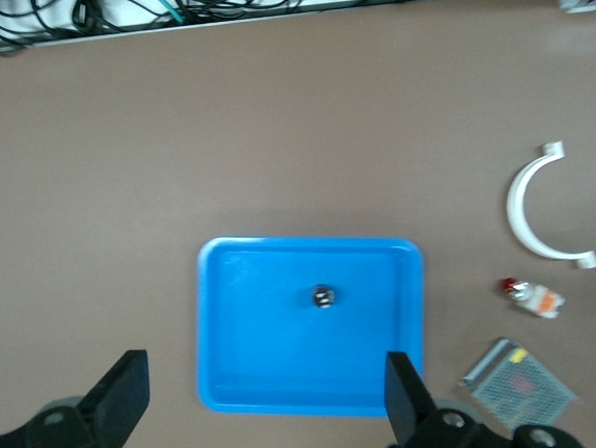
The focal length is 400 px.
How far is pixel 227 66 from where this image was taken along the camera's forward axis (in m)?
0.639

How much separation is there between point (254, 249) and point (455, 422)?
0.530m

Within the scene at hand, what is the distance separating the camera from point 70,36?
0.643 metres

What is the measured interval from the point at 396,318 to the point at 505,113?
36.4cm

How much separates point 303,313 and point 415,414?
51.9 cm

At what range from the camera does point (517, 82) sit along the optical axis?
634mm

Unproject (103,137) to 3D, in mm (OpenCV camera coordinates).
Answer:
(-313, -138, 637)

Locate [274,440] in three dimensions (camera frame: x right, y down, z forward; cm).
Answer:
(-3.7, 33.6, 62.4)

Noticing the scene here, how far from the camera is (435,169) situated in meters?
0.632

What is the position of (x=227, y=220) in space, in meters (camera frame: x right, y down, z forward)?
(-0.110, -0.005, 0.633)

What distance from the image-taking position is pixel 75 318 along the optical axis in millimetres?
631

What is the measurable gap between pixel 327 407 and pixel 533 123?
1.779 feet

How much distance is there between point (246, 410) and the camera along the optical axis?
59.9 centimetres

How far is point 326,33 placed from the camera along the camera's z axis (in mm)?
639

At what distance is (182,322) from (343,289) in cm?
25.8

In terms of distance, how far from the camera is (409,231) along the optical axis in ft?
2.068

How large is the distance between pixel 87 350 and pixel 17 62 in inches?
18.91

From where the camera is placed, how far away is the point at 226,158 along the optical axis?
63.5 centimetres
